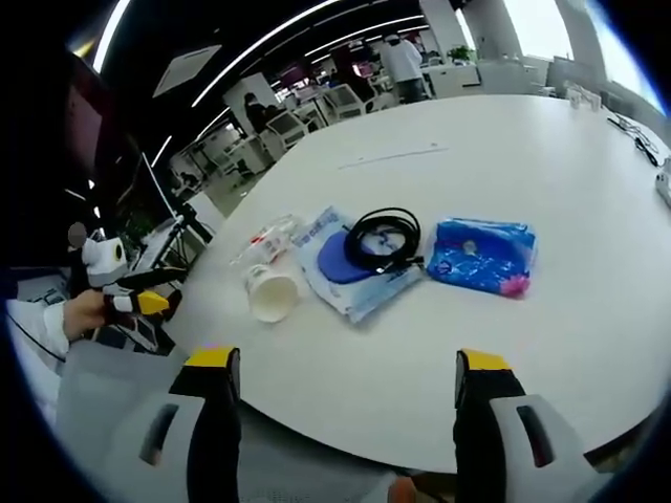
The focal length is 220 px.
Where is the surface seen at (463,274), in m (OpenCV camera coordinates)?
(0.137, 0.023, 0.228)

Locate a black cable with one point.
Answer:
(383,239)

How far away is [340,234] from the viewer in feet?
1.183

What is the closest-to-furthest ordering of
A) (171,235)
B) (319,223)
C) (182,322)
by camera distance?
(319,223), (182,322), (171,235)

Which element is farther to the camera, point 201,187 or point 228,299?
point 201,187

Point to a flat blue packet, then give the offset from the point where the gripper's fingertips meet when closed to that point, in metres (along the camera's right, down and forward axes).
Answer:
(351, 275), offset (-0.003, -0.028, 0.167)

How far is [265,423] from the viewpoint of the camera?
8.00 inches

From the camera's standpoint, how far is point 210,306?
41.3cm

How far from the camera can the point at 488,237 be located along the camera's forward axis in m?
0.219

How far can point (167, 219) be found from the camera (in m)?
0.519

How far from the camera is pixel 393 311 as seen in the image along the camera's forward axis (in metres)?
0.245

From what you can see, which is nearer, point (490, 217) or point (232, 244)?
point (490, 217)

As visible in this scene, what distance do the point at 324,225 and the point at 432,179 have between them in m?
0.222

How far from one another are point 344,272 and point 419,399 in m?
0.190

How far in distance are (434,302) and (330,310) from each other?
0.435 feet

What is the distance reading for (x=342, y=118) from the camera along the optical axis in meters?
2.593

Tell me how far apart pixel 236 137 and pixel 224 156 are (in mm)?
745

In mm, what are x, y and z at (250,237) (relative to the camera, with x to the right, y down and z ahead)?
(-247, -45, 533)

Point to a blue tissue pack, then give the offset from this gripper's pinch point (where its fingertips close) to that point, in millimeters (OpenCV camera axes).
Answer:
[484, 255], offset (153, -55, 95)

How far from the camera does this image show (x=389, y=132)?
0.636 metres
